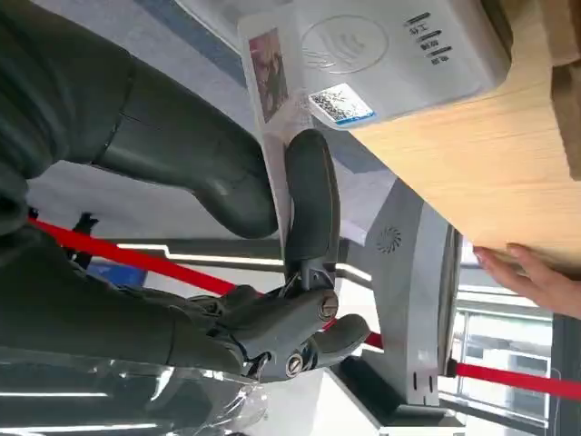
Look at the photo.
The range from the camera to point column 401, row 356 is one hundred fourteen centimetres.
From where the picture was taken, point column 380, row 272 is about one hundred thirty-one centimetres away.
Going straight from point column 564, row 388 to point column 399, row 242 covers seventy centimetres.
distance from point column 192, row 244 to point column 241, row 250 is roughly seventy-five centimetres
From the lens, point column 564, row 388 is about one hundred twenty-three centimetres away.
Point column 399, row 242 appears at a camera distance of one hundred thirty centimetres.
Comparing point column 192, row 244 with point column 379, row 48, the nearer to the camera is point column 379, row 48.
